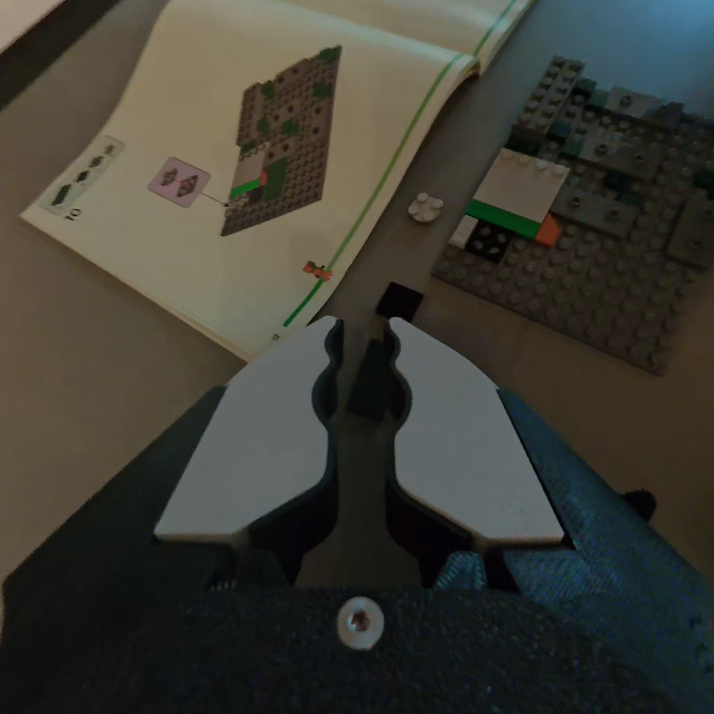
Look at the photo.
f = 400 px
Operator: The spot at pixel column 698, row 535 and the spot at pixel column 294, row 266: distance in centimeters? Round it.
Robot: 18 cm
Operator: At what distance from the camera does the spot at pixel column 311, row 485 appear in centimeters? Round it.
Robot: 7 cm
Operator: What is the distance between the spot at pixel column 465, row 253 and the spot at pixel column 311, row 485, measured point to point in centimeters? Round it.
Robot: 14 cm
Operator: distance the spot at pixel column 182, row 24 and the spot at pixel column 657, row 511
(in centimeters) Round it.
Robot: 33 cm
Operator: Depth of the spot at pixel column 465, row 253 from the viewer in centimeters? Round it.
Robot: 17 cm
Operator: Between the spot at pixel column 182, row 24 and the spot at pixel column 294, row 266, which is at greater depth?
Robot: the spot at pixel column 182, row 24
